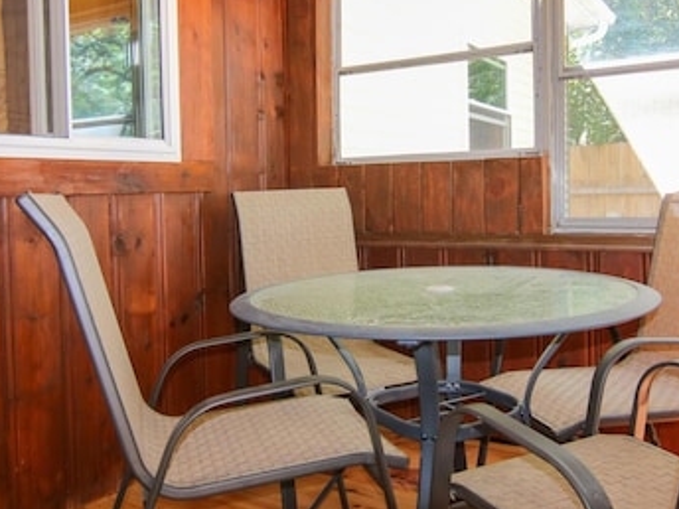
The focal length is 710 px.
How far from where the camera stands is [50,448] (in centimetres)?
229

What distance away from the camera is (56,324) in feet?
7.51

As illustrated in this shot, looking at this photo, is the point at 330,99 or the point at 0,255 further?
the point at 330,99

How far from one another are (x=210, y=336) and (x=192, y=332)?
89mm

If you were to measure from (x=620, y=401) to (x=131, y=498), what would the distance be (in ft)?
5.22

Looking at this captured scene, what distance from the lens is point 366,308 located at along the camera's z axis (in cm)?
154

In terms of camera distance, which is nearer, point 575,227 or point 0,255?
point 0,255

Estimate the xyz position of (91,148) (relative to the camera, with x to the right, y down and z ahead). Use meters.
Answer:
(-0.81, -0.35, 2.37)

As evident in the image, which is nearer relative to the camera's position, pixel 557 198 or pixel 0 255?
pixel 0 255

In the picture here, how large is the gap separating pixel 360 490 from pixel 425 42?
71.7 inches

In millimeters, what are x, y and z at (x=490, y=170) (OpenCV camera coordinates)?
(596, -332, 2745)

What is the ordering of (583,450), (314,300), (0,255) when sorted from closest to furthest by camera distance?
(583,450)
(314,300)
(0,255)

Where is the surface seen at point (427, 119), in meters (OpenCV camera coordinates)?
(0.38, -0.58, 2.99)

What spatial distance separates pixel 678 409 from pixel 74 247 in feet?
4.66

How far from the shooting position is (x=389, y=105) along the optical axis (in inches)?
122

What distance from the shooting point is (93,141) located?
7.82 feet

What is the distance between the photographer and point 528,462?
4.45 feet

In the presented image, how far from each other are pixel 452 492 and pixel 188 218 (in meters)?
1.72

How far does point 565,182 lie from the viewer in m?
2.66

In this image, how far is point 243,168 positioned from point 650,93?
64.0 inches

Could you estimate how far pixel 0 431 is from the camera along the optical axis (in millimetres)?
2152

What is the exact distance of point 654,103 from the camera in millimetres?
2457

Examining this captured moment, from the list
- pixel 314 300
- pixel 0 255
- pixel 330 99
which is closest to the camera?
pixel 314 300
